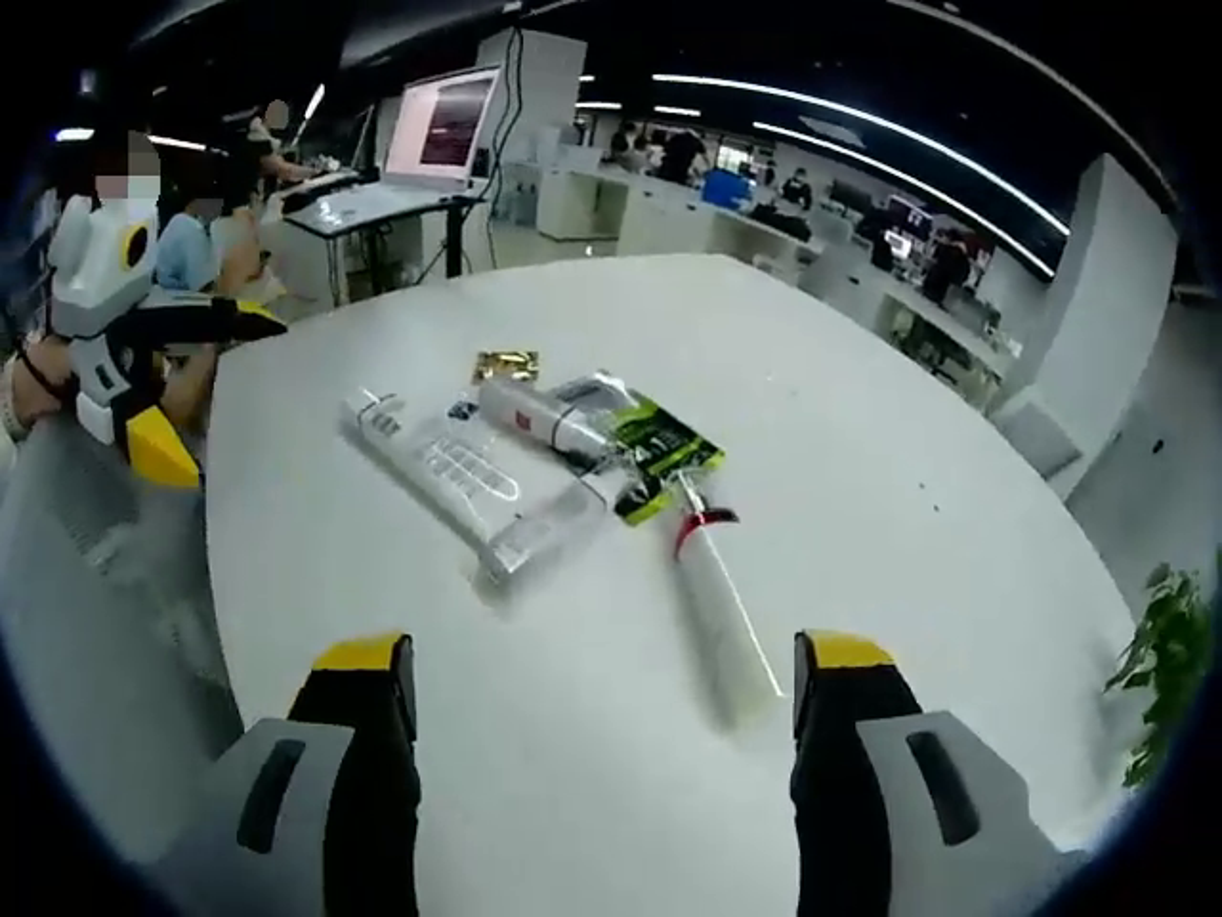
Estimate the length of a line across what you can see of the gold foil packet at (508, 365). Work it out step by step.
Actual size ≈ 6.5 cm
Opposite edges: (476, 365), (539, 365)
Size in pixels = 539 − 476 = 63 px
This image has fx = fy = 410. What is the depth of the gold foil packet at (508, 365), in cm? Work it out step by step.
Distance = focal length × actual size ÷ size in pixels = 410 × 6.5 ÷ 63 = 42.3 cm
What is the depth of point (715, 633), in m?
0.21
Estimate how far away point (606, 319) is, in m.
0.52
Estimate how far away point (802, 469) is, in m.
0.36
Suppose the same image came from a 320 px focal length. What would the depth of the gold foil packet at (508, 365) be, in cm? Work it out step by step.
Distance = focal length × actual size ÷ size in pixels = 320 × 6.5 ÷ 63 = 33.0 cm
